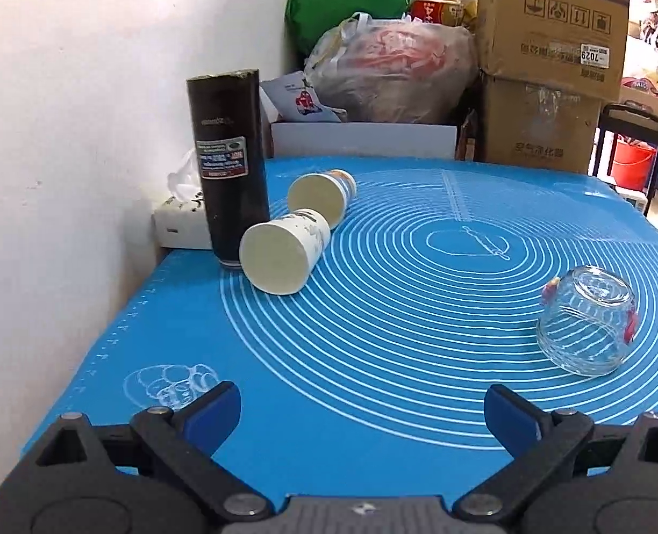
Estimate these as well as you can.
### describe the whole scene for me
A blue mat printed with white circles covers a table next to a white wall, with dark gripper jaws open along the bottom edge. Two paper cups lie on their sides near a tall black cylinder and a tissue box on the left, and a clear glass sits on the right. Cardboard boxes, a stuffed plastic bag and a green bag are piled at the back, with a red bucket off to the right.

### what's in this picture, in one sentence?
A robot gripper's view of a blue mat with white concentric rings, holding two paper cups on their sides, a clear glass and a tall black cylinder, with boxes and bags behind.

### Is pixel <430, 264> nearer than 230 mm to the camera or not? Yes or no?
no

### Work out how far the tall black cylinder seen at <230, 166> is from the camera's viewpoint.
I'd say 340 mm.

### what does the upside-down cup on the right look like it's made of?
Clear glass

